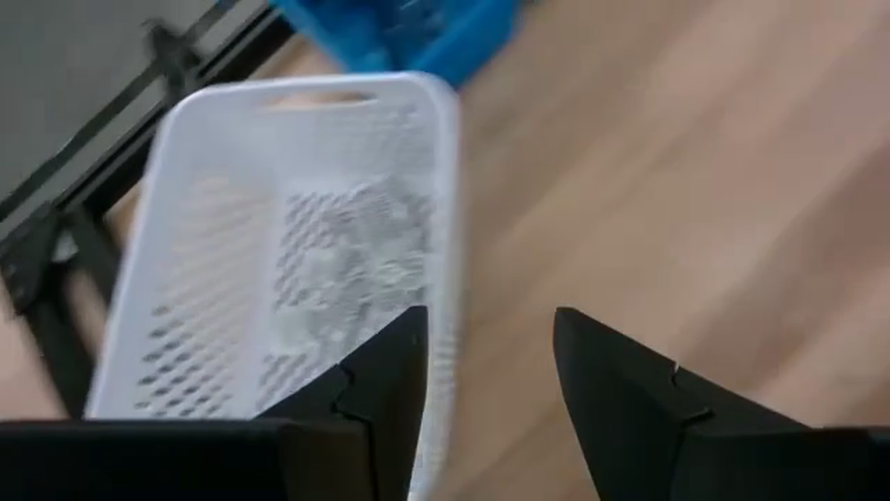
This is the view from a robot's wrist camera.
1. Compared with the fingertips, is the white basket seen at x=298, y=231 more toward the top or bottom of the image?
Top
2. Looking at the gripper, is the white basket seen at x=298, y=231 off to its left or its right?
Left
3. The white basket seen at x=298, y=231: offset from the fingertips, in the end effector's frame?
Left 0.105 m / down 0.028 m / forward 0.174 m
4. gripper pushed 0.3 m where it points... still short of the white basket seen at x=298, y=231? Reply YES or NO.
NO
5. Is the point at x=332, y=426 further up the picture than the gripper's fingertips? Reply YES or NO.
NO
